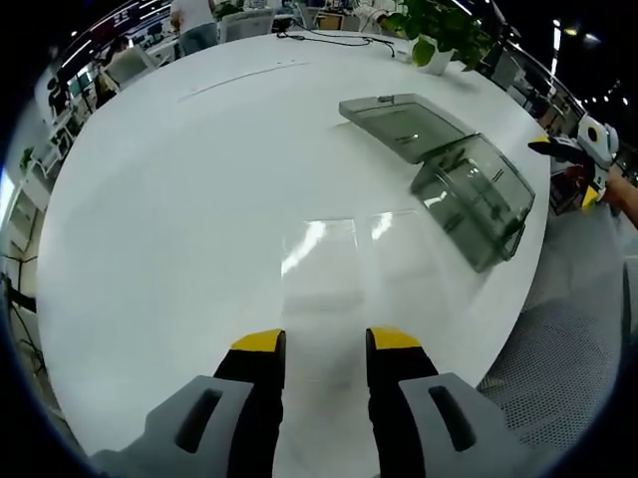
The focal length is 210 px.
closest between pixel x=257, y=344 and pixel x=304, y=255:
pixel x=257, y=344
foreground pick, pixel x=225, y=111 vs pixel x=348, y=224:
pixel x=348, y=224
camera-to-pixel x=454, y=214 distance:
15.8 cm
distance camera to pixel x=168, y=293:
13.0 cm
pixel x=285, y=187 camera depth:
18.3 cm
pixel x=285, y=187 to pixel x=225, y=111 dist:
18.4 cm
